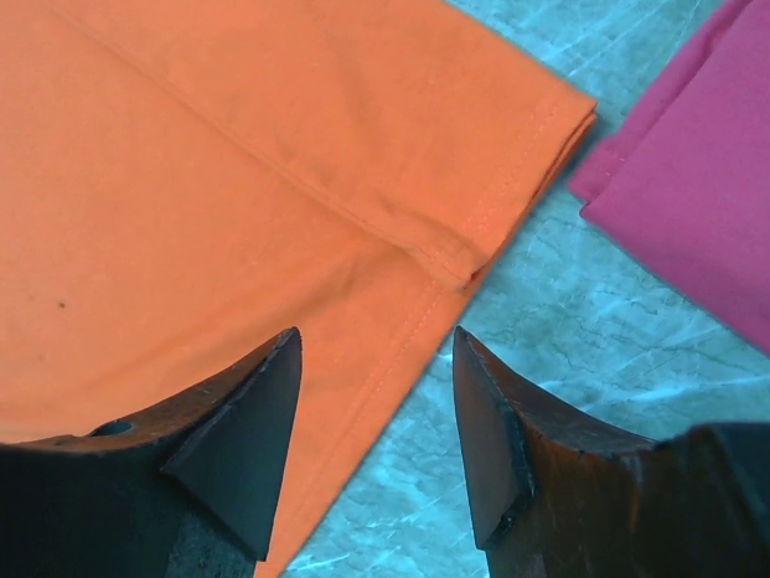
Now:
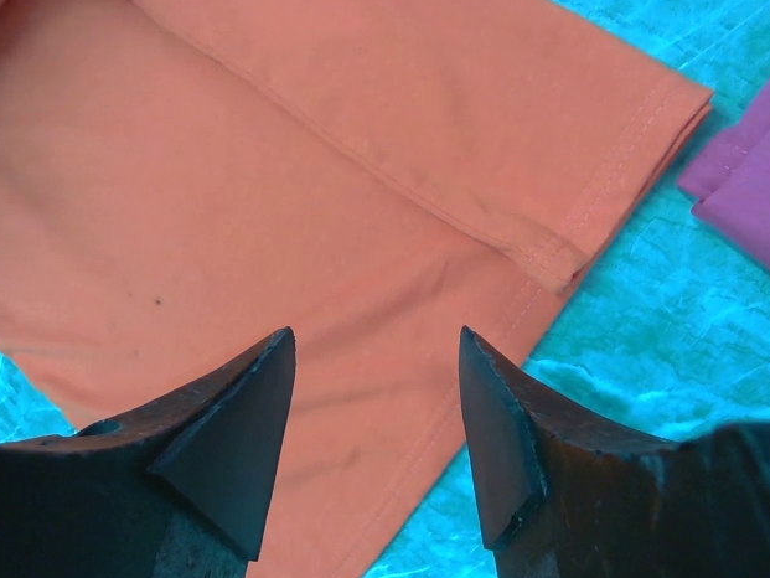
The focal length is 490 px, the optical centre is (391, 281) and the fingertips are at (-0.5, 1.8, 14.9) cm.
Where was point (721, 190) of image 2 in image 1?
[603, 194]
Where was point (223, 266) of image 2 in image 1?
[130, 267]
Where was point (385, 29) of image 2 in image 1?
[287, 24]
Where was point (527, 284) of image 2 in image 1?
[432, 283]
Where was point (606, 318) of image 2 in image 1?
[507, 313]
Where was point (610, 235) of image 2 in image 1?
[508, 236]
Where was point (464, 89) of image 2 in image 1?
[368, 90]
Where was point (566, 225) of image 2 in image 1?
[467, 226]
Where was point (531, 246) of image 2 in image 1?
[433, 246]
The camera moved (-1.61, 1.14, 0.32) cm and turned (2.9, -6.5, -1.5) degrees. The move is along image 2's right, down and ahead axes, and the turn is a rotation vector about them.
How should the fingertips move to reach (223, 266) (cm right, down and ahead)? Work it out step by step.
In image 1: (130, 267)
Lens distortion: small, but the shift is too small to rely on once the turn is undone
Depth ≈ 26.9 cm
Right of the camera = (x - centre x) * depth / focal length = (223 - 391) * 26.9 / 490 = -9.2 cm
Down from the camera = (y - centre y) * depth / focal length = (266 - 281) * 26.9 / 490 = -0.8 cm
From the fingertips = (right, down, depth) - fingertips = (-9.2, -0.8, 26.9) - (-0.5, 1.8, 14.9) = (-8.7, -2.6, 12.0) cm
Would closing now pinch that exact spot? no
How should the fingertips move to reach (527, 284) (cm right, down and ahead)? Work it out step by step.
In image 1: (432, 283)
Lens distortion: small
With the camera's turn undone = (432, 283) rotated by (-2.9, 6.5, 1.5) degrees = (488, 310)
Shift in x = 488 - 527 = -39 px
Pixels from centre = 488 - 391 = 97 px
Depth = (focal length * move right - pixels from centre * move ahead) / shift = (490 * (-1.61) - 97 * 0.32) / (-39) = (-788.9 - 31.04) / (-39) = -819.94 / (-39) = 21.0 cm
Right of the camera = (x - centre x) * depth / focal length = (527 - 391) * 21.0 / 490 = 5.8 cm
Down from the camera = (y - centre y) * depth / focal length = (284 - 281) * 21.0 / 490 = 0.1 cm
From the fingertips = (right, down, depth) - fingertips = (5.8, 0.1, 21.0) - (-0.5, 1.8, 14.9) = (6.3, -1.7, 6.1) cm
Would closing now pinch that exact spot? no
